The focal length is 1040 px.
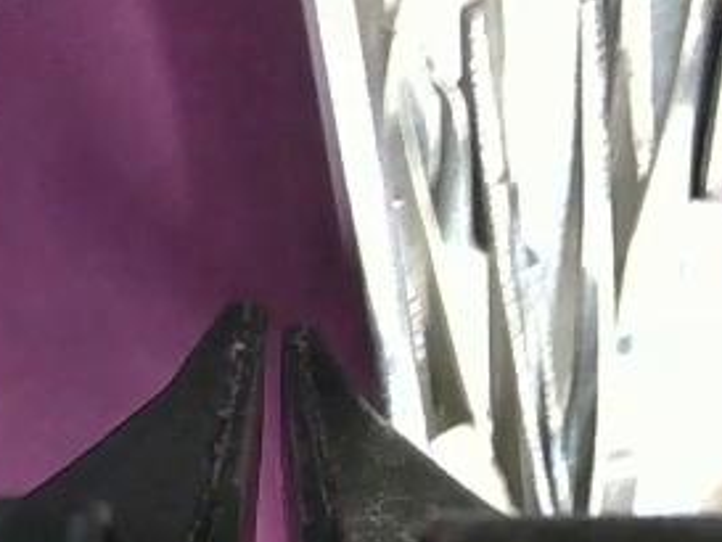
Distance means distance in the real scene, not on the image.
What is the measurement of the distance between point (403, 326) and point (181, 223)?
0.037 m

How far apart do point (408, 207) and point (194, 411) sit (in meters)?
0.058

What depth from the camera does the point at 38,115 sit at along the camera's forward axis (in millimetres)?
131

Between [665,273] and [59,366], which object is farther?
[665,273]

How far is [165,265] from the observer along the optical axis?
146 millimetres

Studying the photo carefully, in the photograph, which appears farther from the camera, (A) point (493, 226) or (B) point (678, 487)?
(B) point (678, 487)

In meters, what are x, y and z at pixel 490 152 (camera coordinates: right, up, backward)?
(0.019, 0.018, -0.155)

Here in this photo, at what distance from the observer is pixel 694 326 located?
18.3cm

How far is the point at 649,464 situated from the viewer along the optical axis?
19.3 centimetres

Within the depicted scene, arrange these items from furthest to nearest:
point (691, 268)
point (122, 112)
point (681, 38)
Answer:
point (691, 268)
point (681, 38)
point (122, 112)

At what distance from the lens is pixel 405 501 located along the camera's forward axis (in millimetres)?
85

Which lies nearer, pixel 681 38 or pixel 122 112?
pixel 122 112

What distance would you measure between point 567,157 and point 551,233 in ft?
0.041

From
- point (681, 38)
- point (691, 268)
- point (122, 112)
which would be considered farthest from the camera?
point (691, 268)

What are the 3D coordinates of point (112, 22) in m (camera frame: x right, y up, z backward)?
(-0.032, 0.032, -0.129)

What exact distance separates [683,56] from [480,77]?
34mm

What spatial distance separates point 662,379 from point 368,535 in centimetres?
12.1

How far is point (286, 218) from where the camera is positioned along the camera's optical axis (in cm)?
14.9

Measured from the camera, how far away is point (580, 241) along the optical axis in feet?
0.551

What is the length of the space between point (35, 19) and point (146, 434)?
59 millimetres

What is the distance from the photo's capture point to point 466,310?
6.39 inches

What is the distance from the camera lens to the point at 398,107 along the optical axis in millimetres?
146

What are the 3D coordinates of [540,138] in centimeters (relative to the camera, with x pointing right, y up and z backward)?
(2.7, 2.0, -15.7)
